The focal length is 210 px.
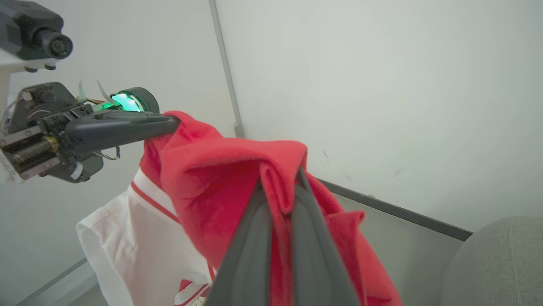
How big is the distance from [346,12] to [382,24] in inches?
4.32

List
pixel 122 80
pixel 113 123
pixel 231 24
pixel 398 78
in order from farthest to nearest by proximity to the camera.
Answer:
1. pixel 231 24
2. pixel 122 80
3. pixel 398 78
4. pixel 113 123

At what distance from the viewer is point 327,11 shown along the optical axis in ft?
2.036

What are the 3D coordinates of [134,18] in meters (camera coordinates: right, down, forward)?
(-0.452, -0.496, 0.668)

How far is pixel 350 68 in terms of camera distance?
2.148 feet

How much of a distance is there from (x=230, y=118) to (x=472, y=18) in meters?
0.930

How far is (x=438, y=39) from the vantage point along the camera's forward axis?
48.7cm

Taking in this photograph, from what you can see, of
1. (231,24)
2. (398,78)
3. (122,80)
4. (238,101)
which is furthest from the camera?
(238,101)

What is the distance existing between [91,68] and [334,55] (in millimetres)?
766

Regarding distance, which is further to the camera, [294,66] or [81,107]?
[294,66]

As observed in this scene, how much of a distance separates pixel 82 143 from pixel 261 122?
890 millimetres

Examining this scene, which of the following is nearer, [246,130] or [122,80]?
[122,80]

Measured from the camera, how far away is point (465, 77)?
1.590 ft

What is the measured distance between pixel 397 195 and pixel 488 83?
400 millimetres

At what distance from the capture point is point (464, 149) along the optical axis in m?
0.546

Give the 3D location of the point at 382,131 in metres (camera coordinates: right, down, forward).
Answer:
(0.359, -0.120, 0.671)

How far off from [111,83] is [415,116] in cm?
95.7

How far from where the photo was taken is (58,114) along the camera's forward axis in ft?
0.511

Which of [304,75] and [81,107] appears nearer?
[81,107]

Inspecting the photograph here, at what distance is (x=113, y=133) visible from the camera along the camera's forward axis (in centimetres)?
16.3

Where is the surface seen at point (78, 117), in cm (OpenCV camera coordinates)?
(-15.6, -4.1, 16.4)

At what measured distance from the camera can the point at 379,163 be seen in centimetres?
72.0

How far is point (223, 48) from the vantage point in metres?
0.952
